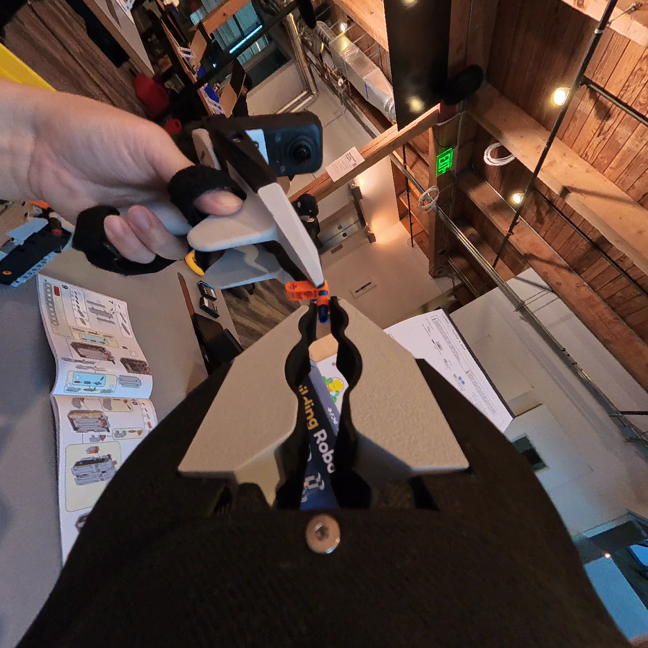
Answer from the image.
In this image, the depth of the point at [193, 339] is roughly 24.8 inches.
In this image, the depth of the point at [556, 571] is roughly 1.9 inches.
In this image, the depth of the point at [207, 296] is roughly 30.6 inches.
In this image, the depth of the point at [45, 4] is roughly 104.7 inches.
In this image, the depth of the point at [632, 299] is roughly 120.8 inches.
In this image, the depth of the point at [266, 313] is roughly 138.7 inches.
